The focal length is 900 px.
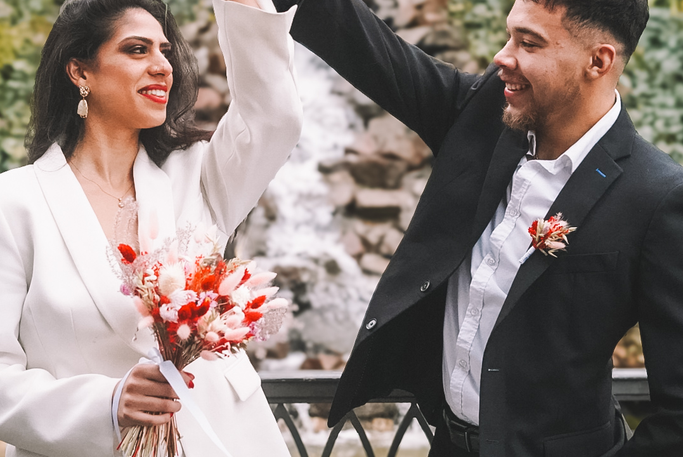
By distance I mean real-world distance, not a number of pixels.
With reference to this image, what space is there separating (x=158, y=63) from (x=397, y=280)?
31.0 inches

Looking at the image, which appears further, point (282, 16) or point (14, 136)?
point (14, 136)

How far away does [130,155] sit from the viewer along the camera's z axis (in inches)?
88.3

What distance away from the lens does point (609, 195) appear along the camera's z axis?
2027 millimetres

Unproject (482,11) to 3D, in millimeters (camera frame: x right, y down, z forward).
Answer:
(1244, -1910, 7854)

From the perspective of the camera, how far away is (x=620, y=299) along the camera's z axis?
6.54 ft

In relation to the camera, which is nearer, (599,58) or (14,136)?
(599,58)

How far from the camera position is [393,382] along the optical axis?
2.31 m

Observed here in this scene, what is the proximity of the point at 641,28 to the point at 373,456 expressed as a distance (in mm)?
1354

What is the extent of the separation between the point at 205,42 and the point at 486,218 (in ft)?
19.6

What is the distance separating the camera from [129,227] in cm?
195

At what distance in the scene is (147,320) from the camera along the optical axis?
175 centimetres

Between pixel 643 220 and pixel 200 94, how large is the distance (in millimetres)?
5827

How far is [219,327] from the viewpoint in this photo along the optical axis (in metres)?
1.74

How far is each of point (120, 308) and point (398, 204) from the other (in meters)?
5.28

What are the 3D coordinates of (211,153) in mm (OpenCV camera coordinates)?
(-327, -189, 2252)

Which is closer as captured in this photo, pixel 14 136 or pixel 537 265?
pixel 537 265

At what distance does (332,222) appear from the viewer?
7.33 metres

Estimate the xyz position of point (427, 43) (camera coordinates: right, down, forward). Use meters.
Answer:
(0.74, -1.59, 7.69)

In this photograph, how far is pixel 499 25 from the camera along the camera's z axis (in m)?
7.75

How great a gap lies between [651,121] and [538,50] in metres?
5.69
